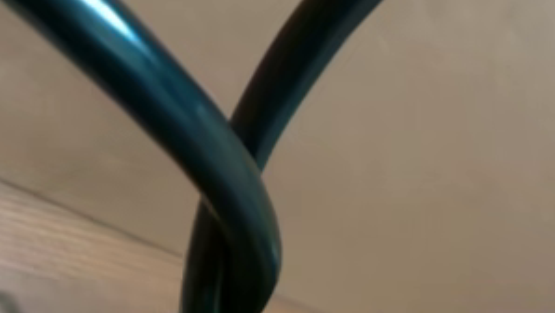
As for the surface at (542, 56) and the surface at (490, 272), the farther away is the surface at (490, 272).
Measured from the camera, the farther of the surface at (466, 4) and the surface at (187, 192) is the surface at (187, 192).
The surface at (338, 149) lies at roughly 517 millimeters from the camera.
The vector from the surface at (490, 272) to the surface at (466, 4) has a length of 491 millimeters.
